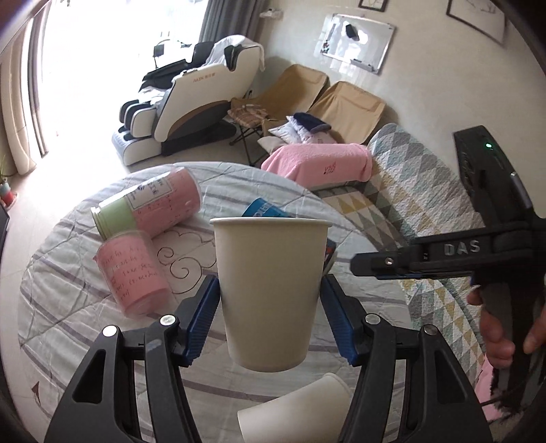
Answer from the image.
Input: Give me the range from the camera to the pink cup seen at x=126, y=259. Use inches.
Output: about 6.2 in
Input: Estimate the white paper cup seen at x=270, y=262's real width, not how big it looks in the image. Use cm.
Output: about 5.0 cm
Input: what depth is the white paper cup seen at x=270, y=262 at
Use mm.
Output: about 90 mm
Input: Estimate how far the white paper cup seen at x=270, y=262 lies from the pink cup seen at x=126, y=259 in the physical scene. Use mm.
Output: about 147 mm
